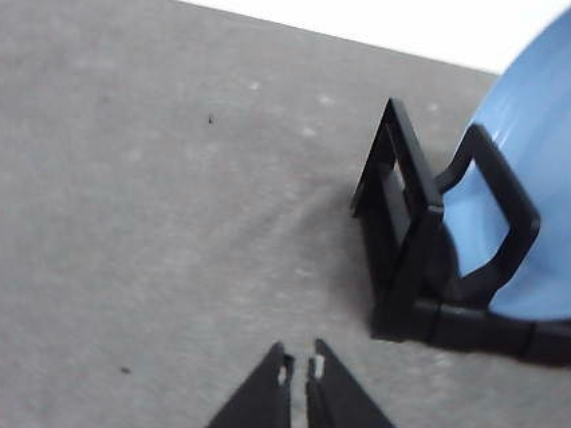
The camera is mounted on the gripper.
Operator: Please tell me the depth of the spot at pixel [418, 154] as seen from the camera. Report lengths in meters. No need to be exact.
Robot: Approximately 0.31 m
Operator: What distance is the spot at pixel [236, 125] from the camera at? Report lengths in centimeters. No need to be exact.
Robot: Approximately 46 cm
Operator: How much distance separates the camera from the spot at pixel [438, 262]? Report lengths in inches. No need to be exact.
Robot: Approximately 13 in
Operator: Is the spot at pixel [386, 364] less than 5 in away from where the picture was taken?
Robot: No
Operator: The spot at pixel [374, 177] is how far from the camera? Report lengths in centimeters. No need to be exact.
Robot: Approximately 37 cm
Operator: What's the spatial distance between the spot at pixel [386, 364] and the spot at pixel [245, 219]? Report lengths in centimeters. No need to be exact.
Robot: Approximately 12 cm
